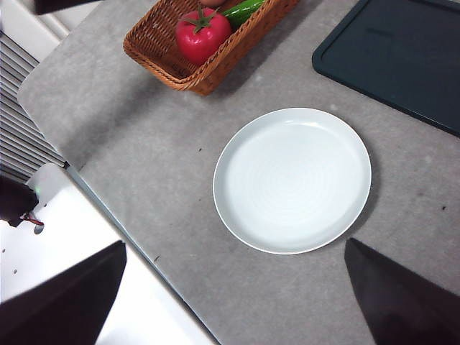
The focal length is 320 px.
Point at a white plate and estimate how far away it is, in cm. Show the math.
Location: (291, 180)
Opposite edges: (213, 181), (371, 181)
Size in pixels = 371 - 213 = 158 px
Actual size ≈ 18.5 cm
Depth = focal length * actual size / size in pixels = 320 * 18.5 / 158 = 37.5 cm
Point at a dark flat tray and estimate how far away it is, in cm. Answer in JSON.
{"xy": [392, 58], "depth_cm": 41.0}
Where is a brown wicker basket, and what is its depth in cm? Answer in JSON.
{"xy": [166, 60], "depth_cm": 55.8}
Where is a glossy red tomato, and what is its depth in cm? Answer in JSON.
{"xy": [202, 37], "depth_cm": 46.0}
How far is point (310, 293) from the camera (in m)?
0.34
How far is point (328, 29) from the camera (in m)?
0.47
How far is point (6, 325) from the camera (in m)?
0.07
